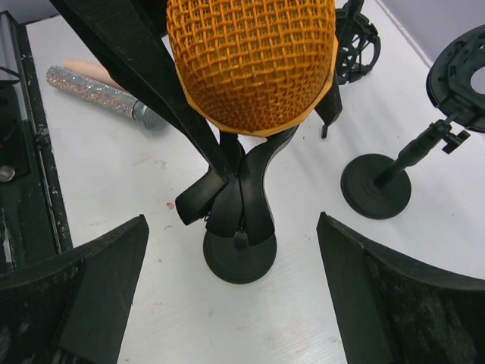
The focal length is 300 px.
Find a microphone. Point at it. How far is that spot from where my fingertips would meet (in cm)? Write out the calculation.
Where the fingertips would meet: pixel (232, 223), depth ~ 14.9 cm
Microphone: pixel (68, 81), depth ~ 51.7 cm
Forward = object depth - fingertip depth = 51.7 - 14.9 = 36.8 cm
Right of the fingertips ~ -30.3 cm
Down from the fingertips ~ -19.9 cm
Total distance = sqrt(forward**2 + right**2 + down**2) = sqrt(36.8**2 + (-30.3)**2 + (-19.9)**2) = 51.7 cm
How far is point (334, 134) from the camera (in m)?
0.519
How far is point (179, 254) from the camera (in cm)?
44.8
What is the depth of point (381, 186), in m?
0.463
